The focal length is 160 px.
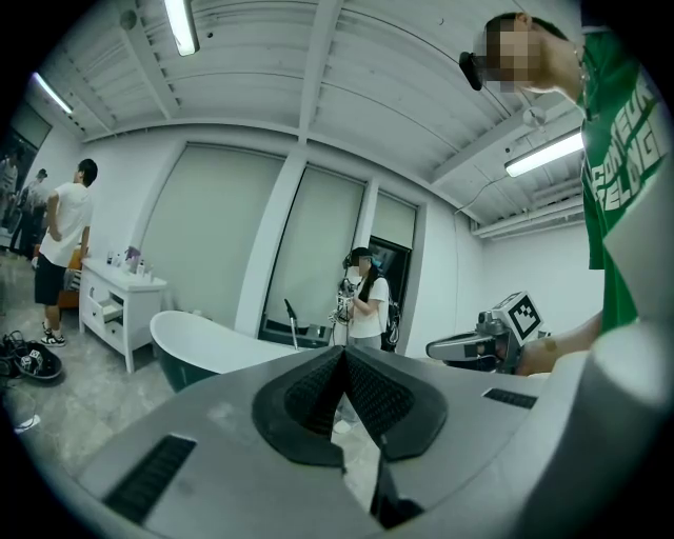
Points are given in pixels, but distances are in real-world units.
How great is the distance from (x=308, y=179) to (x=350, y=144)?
629mm

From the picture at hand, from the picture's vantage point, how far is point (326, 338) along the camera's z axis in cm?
178.1

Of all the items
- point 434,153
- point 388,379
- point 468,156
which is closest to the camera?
point 388,379

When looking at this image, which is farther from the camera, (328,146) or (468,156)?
(328,146)

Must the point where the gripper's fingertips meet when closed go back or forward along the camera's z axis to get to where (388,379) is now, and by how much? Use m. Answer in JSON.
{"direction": "back", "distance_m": 0.042}

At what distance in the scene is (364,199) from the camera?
181.0 centimetres

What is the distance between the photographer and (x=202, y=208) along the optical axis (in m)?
1.38

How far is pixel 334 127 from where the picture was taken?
1443mm

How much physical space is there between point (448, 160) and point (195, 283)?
3136 millimetres

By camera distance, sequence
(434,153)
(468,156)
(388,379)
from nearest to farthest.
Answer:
1. (388,379)
2. (468,156)
3. (434,153)

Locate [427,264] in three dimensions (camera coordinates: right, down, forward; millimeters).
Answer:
(1072, -56, 1829)

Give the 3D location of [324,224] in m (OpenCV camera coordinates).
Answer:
(-0.175, -0.506, 1.758)

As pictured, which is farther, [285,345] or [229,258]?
[285,345]

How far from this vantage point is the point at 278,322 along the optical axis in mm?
1648

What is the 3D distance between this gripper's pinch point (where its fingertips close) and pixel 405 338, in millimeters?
1932

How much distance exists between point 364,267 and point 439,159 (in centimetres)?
165.0

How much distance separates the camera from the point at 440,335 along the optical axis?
1.81 meters

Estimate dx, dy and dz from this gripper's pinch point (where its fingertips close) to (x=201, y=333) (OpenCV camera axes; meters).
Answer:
(-1.162, 0.480, 0.913)

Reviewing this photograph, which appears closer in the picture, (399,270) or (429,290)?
(429,290)

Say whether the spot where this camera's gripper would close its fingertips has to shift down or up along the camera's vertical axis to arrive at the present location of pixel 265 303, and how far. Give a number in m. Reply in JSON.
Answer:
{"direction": "down", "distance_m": 0.308}

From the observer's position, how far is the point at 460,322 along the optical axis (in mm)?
1923

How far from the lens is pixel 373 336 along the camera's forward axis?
116.1 cm

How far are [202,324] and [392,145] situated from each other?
2638mm

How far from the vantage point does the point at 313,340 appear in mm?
1738

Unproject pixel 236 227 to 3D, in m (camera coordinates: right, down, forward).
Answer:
(-1.104, -0.441, 1.488)

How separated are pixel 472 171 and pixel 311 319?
2.60m

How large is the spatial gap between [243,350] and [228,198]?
1.58 metres
